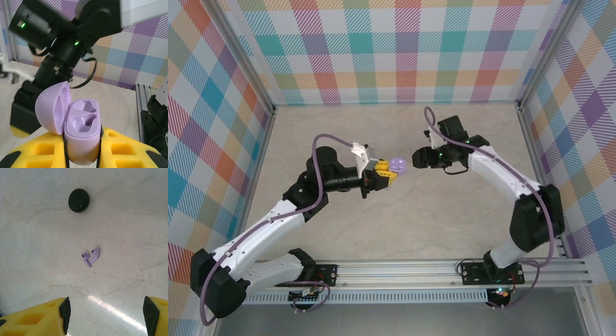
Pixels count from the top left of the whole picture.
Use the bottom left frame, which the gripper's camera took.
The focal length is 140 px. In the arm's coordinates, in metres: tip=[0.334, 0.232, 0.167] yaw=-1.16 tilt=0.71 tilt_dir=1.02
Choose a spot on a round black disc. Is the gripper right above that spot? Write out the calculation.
Round black disc: at (78, 200)
Where the gripper would land: (146, 281)
Gap right in the image ≈ -0.122 m
Gap up in the image ≈ 0.160 m
Image right, in the arm's axes = (cos(yaw), sin(yaw)) = (cos(-1.16), sin(-1.16)) = (0.399, -0.917)
Image up, in the arm's axes = (-sin(yaw), cos(yaw)) = (0.917, 0.399)
Move = gap right × image right + gap up × image up = -0.122 × (0.399, -0.917) + 0.160 × (0.917, 0.399) = (0.098, 0.176) m
Target = tip + move = (0.334, 0.232) + (0.098, 0.176) = (0.432, 0.408) m
Length of the move = √(0.098² + 0.176²) = 0.201 m
Lined up (within 0.02 m)? 0.201 ≥ 0.02, so no
